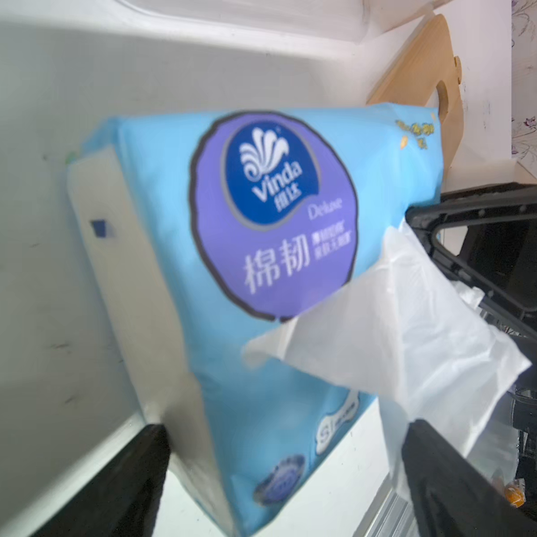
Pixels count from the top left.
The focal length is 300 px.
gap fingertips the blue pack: 6.9 centimetres
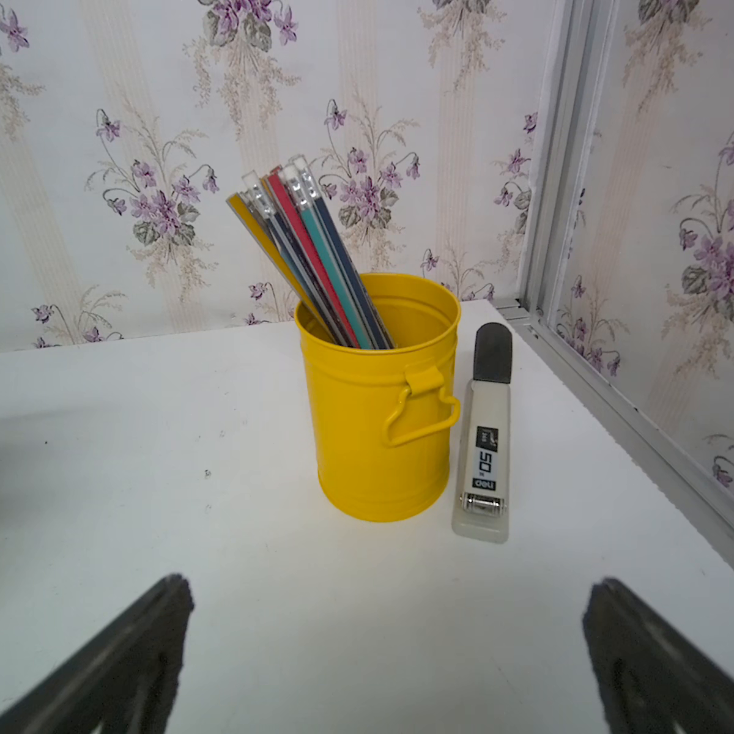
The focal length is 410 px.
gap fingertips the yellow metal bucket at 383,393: 12.1 centimetres
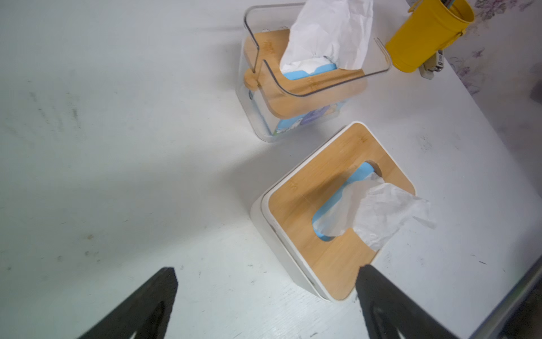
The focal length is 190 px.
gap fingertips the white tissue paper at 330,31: 28.0 centimetres
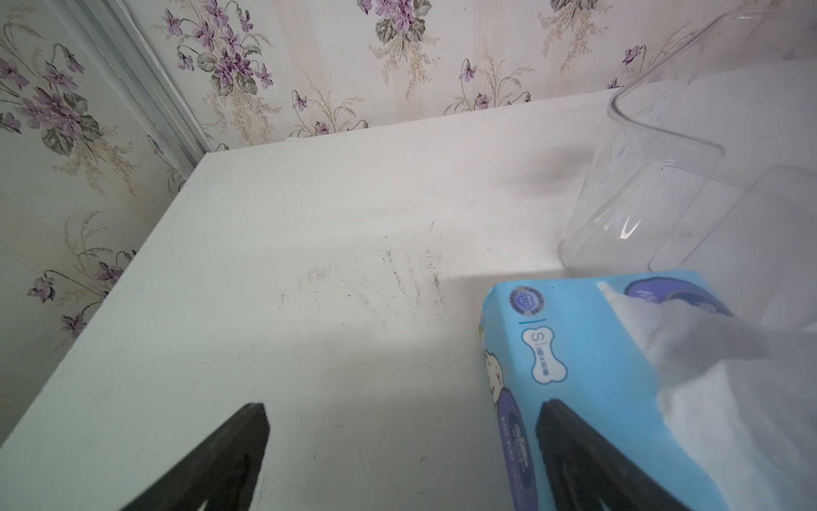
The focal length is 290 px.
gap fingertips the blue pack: 6.9 centimetres
